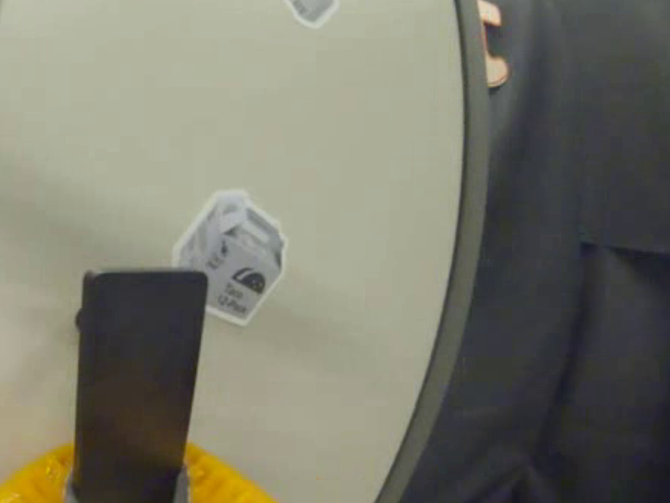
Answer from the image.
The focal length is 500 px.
The distance from the camera to the spot at (284, 431) comes out to 25.2 cm.
From the lens, the spot at (482, 290) is about 99.3 cm away.
In terms of distance to the camera, between the spot at (305, 141) and the spot at (514, 111) the larger belongs to the spot at (514, 111).
Between the spot at (419, 408) and the spot at (376, 71), the more distant from the lens is the spot at (419, 408).
Along the camera's viewing axis, the spot at (471, 486) is 109.0 cm out.
A string stretched from the spot at (482, 290) to the spot at (419, 408) would measure 72.7 cm.
